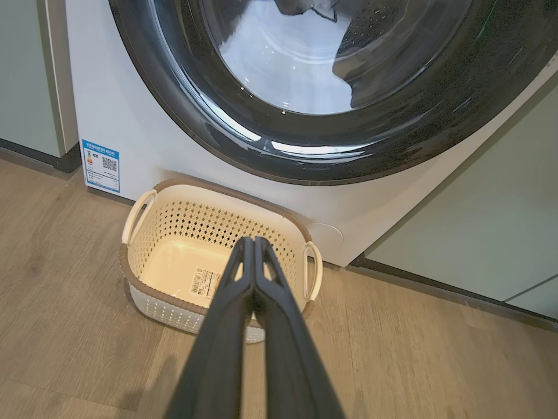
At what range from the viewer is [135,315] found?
458 millimetres

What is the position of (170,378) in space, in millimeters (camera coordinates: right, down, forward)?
(-167, 262, 427)

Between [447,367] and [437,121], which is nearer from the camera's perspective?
[437,121]

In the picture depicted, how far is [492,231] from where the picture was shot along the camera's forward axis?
1.825ft

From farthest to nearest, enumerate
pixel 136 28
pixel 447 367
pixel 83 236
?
pixel 447 367, pixel 83 236, pixel 136 28

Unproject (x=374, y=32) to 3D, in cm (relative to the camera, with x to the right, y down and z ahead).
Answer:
(11.0, -20.4, 32.8)

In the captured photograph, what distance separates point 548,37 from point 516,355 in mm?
805

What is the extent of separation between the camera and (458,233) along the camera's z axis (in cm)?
56.3

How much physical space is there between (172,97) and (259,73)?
12.0 cm

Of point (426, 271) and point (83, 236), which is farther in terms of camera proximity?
point (426, 271)

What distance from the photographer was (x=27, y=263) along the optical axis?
0.445m

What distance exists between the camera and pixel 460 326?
74.7cm

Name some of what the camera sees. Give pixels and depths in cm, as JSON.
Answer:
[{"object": "drum", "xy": [378, 23], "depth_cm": 32.0}]

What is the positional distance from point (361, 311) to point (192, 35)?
617mm

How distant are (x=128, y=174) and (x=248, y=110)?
28.2 centimetres

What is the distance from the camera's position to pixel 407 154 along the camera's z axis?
15.36 inches

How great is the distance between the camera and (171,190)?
484mm

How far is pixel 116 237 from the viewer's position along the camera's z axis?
20.81 inches
